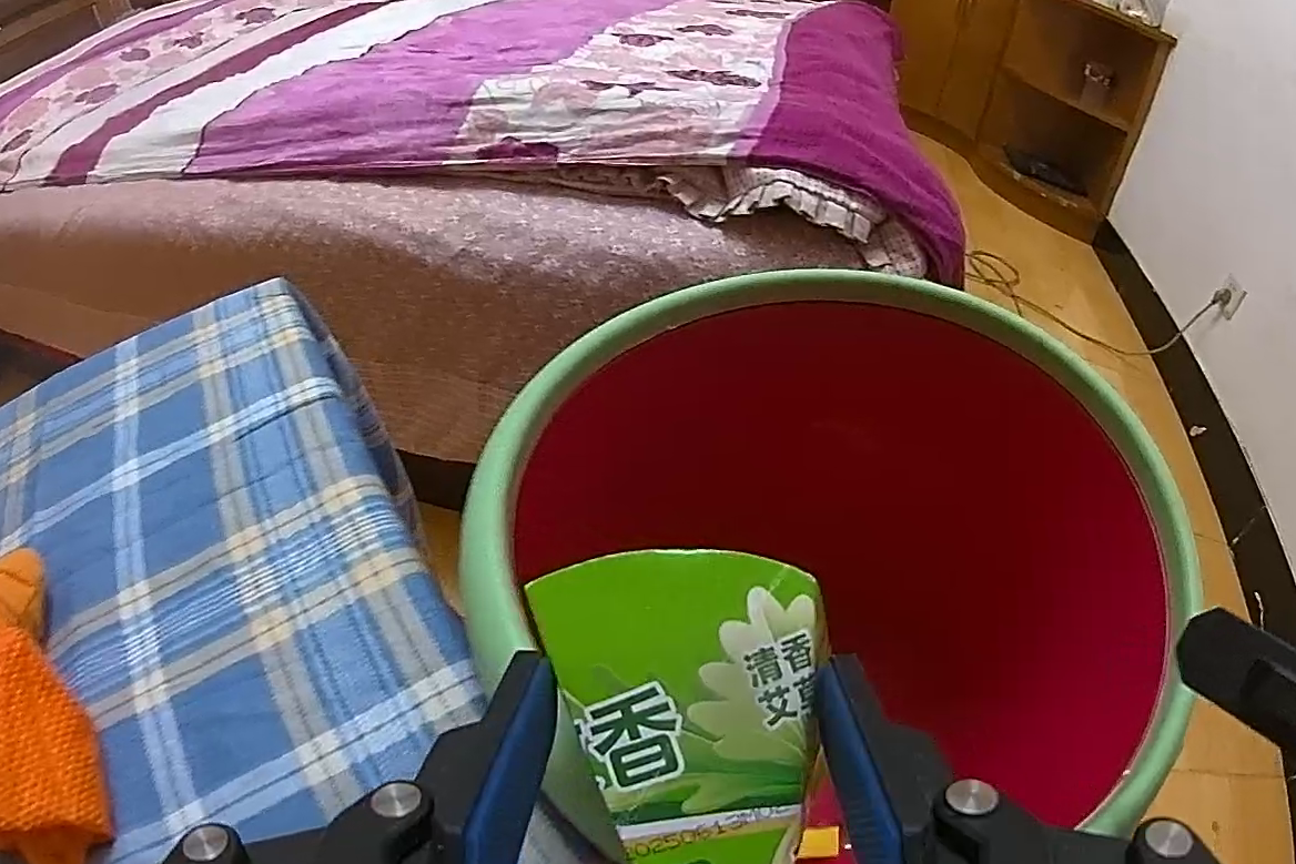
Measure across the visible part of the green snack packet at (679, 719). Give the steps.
True size ≈ 4.2 cm
Edge pixels: (584, 752), (814, 675)
Size in the image = √((814 - 584)² + (752 - 675)²) = 243 px
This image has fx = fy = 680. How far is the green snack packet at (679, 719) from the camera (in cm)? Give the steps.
Distance = focal length × true size / size in the image = 680 × 4.2 / 243 = 11.8 cm
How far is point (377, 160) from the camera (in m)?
0.584
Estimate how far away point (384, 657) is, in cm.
17.6
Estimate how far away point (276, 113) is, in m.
0.618
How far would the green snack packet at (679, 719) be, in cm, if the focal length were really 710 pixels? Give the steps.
Distance = focal length × true size / size in the image = 710 × 4.2 / 243 = 12.3 cm
